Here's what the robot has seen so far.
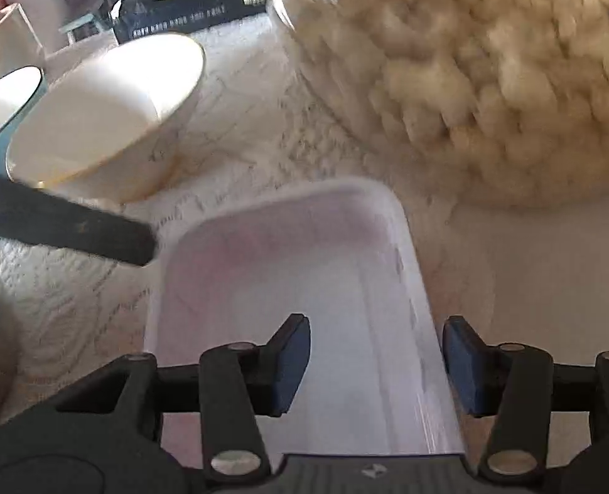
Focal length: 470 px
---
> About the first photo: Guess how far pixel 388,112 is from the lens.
0.179 m
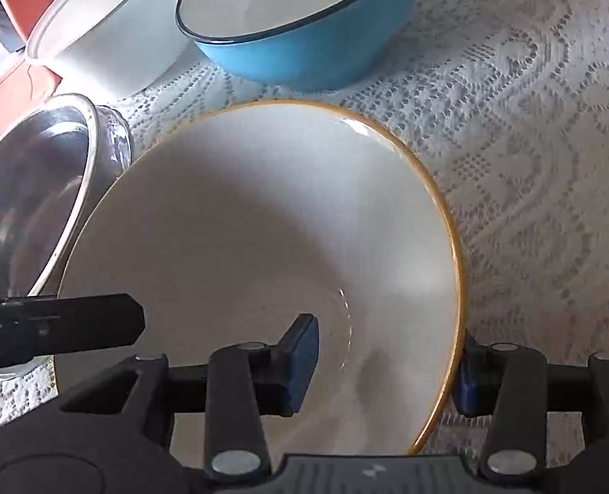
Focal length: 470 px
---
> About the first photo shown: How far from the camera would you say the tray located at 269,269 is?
0.205 m
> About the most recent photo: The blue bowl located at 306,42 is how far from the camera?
0.198 m
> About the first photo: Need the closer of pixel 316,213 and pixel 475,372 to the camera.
pixel 475,372
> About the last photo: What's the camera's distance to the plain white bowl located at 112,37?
0.279 m
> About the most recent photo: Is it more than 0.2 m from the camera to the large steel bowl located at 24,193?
yes
